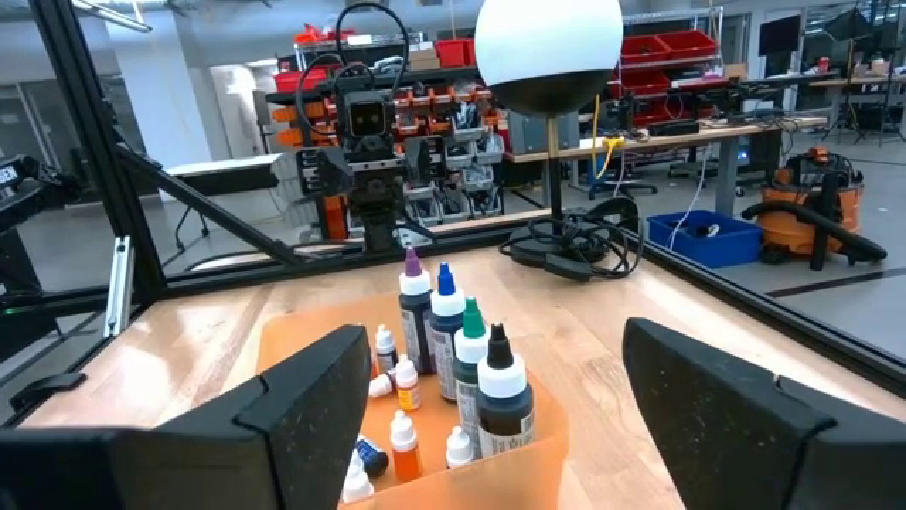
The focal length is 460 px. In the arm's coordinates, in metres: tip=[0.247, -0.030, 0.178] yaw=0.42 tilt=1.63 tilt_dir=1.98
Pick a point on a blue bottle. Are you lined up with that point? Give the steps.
Blue bottle: pixel (448, 298)
Spot straight below the gripper: below the image
Error right in the image ≈ -0.026 m
Error up in the image ≈ 0.236 m
Image right, in the arm's axes = (cos(yaw), sin(yaw)) = (cos(0.42), sin(0.42)) = (0.913, 0.408)
Image up, in the arm's axes = (-sin(yaw), cos(yaw)) = (-0.408, 0.913)
Move = error right · image right + error up · image up = -0.026 · (0.913, 0.408) + 0.236 · (-0.408, 0.913) = (-0.120, 0.205) m
Goal = tip + move = (0.247, -0.030) + (-0.120, 0.205) = (0.127, 0.175) m
Length of the move = √((-0.120)² + 0.205²) = 0.238 m
Lined up (within 0.02 m)? 0.238 ≥ 0.02, so no
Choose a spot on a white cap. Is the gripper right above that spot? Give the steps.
White cap: pixel (404, 439)
Spot straight below the gripper: below the image
Error right in the image ≈ -0.061 m
Error up in the image ≈ 0.149 m
Image right, in the arm's axes = (cos(yaw), sin(yaw)) = (cos(0.42), sin(0.42)) = (0.913, 0.408)
Image up, in the arm's axes = (-sin(yaw), cos(yaw)) = (-0.408, 0.913)
Move = error right · image right + error up · image up = -0.061 · (0.913, 0.408) + 0.149 · (-0.408, 0.913) = (-0.116, 0.111) m
Goal = tip + move = (0.247, -0.030) + (-0.116, 0.111) = (0.131, 0.081) m
Length of the move = √((-0.116)² + 0.111²) = 0.161 m
Lined up (within 0.02 m)? 0.161 ≥ 0.02, so no
